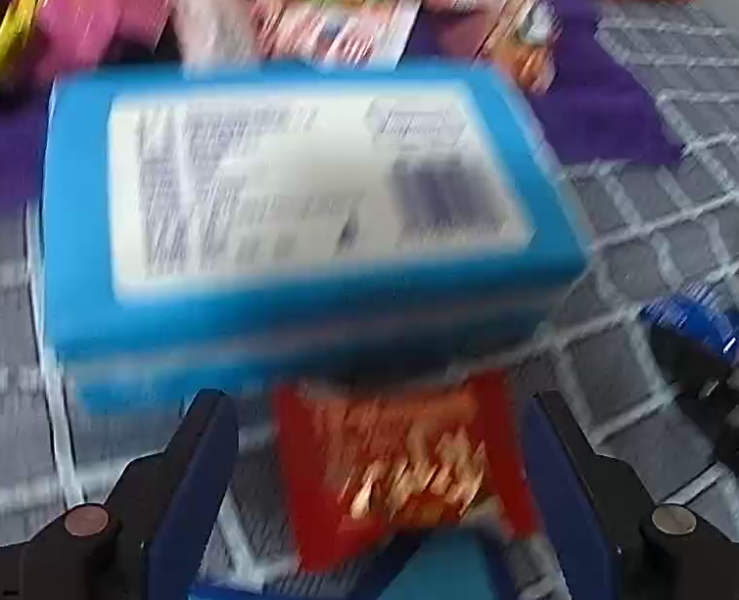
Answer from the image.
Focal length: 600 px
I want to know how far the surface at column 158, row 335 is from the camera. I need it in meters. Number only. 0.136
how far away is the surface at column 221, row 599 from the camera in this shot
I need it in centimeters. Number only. 15.3
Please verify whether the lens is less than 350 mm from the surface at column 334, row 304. Yes
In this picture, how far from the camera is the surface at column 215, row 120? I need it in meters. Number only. 0.162
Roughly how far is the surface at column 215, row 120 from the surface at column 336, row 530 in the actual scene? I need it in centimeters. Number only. 11.8
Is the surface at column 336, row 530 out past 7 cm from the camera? Yes
